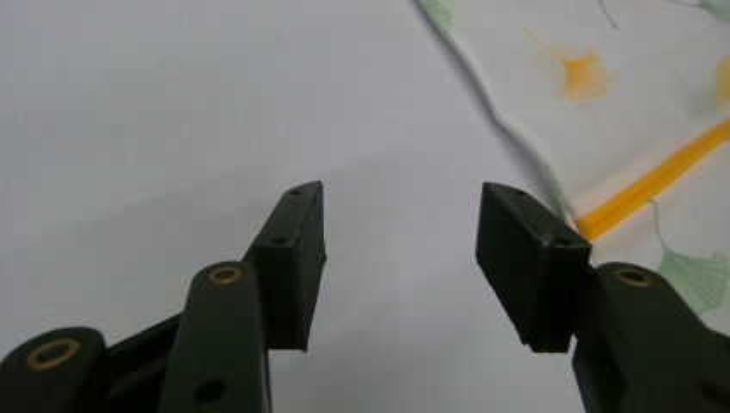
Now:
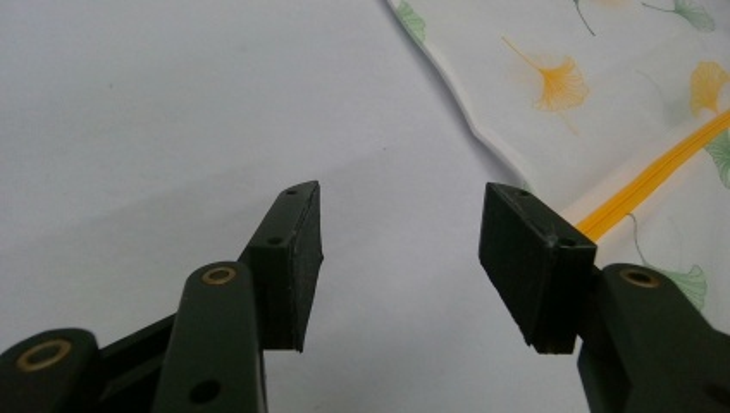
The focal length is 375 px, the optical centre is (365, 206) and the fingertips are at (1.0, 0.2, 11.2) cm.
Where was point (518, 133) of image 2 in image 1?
[541, 120]
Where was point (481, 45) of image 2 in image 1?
[505, 36]
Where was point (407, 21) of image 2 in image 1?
[433, 12]
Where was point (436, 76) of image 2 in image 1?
[461, 65]
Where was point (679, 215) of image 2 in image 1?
[701, 204]
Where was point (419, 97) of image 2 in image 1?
[443, 85]
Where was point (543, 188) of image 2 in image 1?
[564, 171]
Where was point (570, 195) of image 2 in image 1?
[593, 178]
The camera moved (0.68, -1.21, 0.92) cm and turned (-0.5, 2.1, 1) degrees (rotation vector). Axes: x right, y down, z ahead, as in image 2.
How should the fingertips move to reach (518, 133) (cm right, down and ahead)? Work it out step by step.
In image 1: (541, 120)
Lens distortion: small
Without the rotation = (541, 120) rotated by (0.5, -2.1, -1) degrees = (523, 115)
Shift in y = 115 − 133 = -18 px
Pixels from centre = 115 − 206 = -91 px
Depth = (focal length × move down − pixels from centre × move ahead) ÷ shift = (375 × (-1.21) − (-91) × 0.92) ÷ (-18) = (-453.75 − (-83.72)) ÷ (-18) = -370.03 ÷ (-18) = 20.6 cm
Right of the camera = (x − centre x) × depth ÷ focal length = (518 − 365) × 20.6 ÷ 375 = 8.4 cm
Down from the camera = (y − centre y) × depth ÷ focal length = (133 − 206) × 20.6 ÷ 375 = -4.0 cm
From the fingertips = (right, down, depth) − fingertips = (8.4, -4.0, 20.6) − (1.0, 0.2, 11.2) = (7.4, -4.2, 9.4) cm
If I closed now, would that point be between the fingertips? no
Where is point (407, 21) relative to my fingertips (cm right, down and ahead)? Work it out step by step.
In image 1: (433, 12)
Lens distortion: small
Without the rotation = (433, 12) rotated by (0.5, -2.1, -1) degrees = (416, 8)
Shift in y = 8 − 21 = -13 px
Pixels from centre = 8 − 206 = -198 px
Depth = (focal length × move down − pixels from centre × move ahead) ÷ shift = (375 × (-1.21) − (-198) × 0.92) ÷ (-13) = (-453.75 − (-182.16)) ÷ (-13) = -271.59 ÷ (-13) = 20.9 cm
Right of the camera = (x − centre x) × depth ÷ focal length = (407 − 365) × 20.9 ÷ 375 = 2.3 cm
Down from the camera = (y − centre y) × depth ÷ focal length = (21 − 206) × 20.9 ÷ 375 = -10.3 cm
From the fingertips = (right, down, depth) − fingertips = (2.3, -10.3, 20.9) − (1.0, 0.2, 11.2) = (1.3, -10.5, 9.7) cm
If I closed now, would that point be between the fingertips? no
